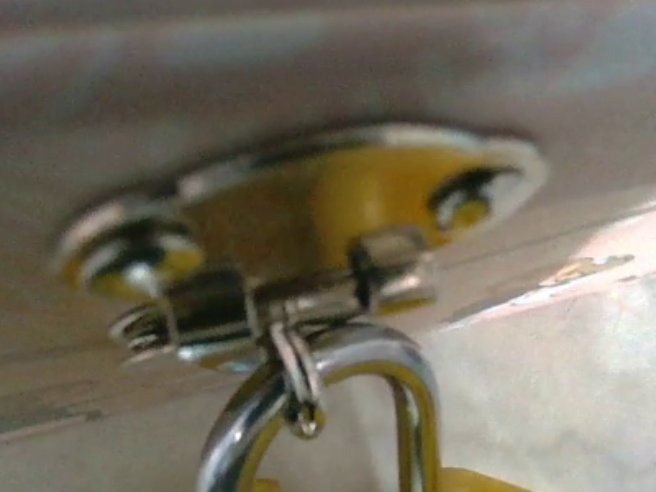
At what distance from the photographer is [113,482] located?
91mm

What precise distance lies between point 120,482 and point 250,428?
0.05 m

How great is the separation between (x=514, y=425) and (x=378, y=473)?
26mm

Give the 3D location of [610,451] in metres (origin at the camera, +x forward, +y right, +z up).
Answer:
(0.110, 0.050, -0.036)

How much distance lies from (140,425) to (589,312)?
82 millimetres

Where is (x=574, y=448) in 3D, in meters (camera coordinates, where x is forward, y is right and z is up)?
(0.109, 0.043, -0.035)

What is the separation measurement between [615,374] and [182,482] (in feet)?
0.26

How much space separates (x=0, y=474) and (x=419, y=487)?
5.8 centimetres

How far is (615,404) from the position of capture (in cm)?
11.4

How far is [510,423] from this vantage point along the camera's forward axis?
10.8cm

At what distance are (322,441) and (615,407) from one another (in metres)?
0.05

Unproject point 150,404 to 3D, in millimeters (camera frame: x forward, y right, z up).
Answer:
(95, -26, -23)

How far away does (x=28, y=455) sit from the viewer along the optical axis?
0.297ft

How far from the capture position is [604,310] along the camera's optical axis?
12.0cm

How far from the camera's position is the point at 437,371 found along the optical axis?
4.28 inches

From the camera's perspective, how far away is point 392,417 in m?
0.10

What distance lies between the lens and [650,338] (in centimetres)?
12.1

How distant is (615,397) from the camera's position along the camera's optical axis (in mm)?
114
